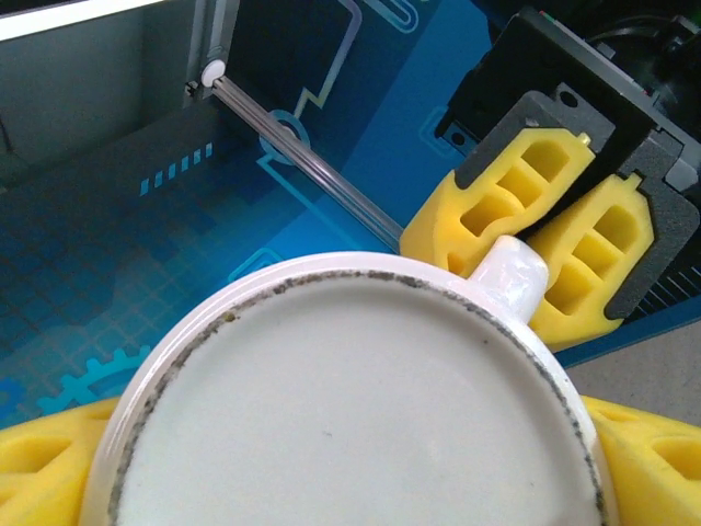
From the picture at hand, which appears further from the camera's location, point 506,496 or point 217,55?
point 217,55

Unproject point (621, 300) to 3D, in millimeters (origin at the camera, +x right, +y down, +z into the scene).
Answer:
(74, 10, 116)

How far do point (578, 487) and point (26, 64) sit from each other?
177.1 cm

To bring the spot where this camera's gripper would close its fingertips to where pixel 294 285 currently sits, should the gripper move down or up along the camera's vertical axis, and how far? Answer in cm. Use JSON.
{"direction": "up", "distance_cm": 3.0}

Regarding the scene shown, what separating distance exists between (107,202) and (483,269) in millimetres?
786

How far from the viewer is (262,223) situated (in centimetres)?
84.4

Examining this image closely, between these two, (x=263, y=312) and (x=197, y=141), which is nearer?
(x=263, y=312)

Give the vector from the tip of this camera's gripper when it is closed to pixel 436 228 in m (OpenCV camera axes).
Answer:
(0.021, -0.043, 0.018)

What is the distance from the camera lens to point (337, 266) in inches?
3.00

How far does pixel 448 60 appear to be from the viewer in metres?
0.672

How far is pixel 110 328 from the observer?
645 millimetres

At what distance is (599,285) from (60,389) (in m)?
0.686

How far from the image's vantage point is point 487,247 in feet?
0.363

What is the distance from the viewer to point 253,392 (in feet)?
0.242

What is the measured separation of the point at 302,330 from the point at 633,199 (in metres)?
0.104

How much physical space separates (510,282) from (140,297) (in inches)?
27.32

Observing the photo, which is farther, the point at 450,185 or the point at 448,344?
the point at 450,185

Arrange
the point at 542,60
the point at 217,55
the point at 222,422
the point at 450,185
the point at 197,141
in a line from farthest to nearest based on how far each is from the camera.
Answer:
the point at 217,55, the point at 197,141, the point at 542,60, the point at 450,185, the point at 222,422

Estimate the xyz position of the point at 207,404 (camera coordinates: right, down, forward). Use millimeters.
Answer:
(-24, 24, 72)

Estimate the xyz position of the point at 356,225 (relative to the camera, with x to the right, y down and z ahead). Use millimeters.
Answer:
(13, -81, 936)

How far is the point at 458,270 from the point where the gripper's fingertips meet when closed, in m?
0.045

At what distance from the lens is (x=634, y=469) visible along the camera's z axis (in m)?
0.076

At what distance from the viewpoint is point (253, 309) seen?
74mm

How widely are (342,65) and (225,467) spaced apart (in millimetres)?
807

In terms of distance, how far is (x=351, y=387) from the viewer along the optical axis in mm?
76

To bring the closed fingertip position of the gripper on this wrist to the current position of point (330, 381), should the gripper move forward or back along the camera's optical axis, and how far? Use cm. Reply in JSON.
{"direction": "back", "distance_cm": 1.7}

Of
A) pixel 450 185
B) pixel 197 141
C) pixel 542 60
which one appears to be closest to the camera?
pixel 450 185
